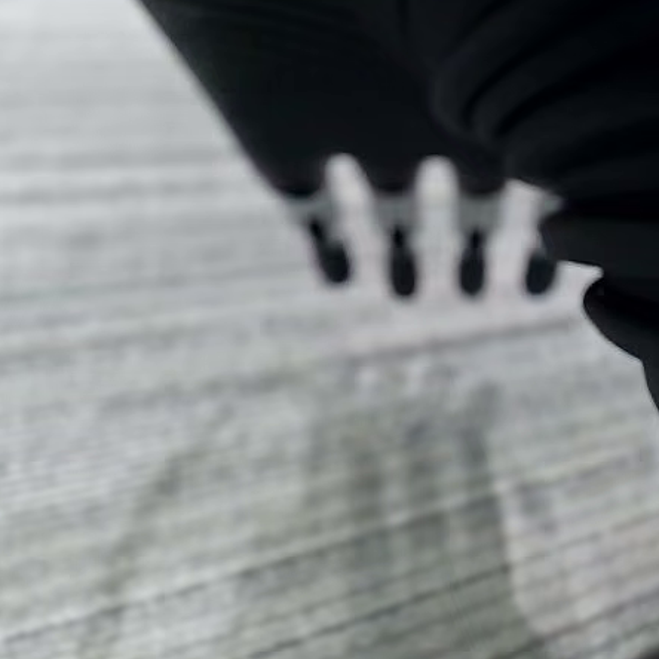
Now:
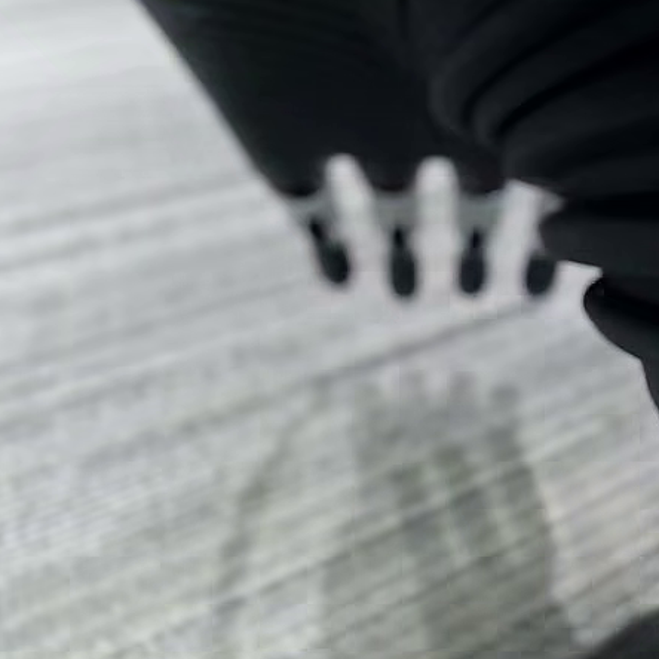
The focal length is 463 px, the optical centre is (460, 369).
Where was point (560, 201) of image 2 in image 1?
on the gripper
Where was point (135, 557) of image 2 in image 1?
[151, 509]
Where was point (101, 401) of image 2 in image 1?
[132, 346]
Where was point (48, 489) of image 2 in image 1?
[66, 427]
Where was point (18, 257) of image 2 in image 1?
[61, 191]
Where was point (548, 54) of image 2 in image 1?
on the gripper
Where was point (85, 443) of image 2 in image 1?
[110, 385]
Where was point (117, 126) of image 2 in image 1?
[176, 81]
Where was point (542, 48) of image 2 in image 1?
on the gripper
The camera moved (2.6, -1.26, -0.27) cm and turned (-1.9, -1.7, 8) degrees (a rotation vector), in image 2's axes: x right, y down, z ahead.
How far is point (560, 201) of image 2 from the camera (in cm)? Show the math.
In image 1: it moves with the camera, so can't triangulate
Depth ≈ 7.1 cm
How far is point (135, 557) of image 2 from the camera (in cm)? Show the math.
In image 1: (151, 509)
Lens distortion: small
Without the rotation = (151, 509) rotated by (1.9, 1.7, -8) degrees = (194, 529)
Disparity in x = 194 − 135 = 59 px
Pixels from centre = 194 − 460 = -266 px
Depth = (focal length × move right − pixels from centre × move ahead) / disparity = (463 × 2.6 − (-266) × (-0.27)) / 59 = (1203.8 − 71.82) / 59 = 1131.98 / 59 = 19.2 cm
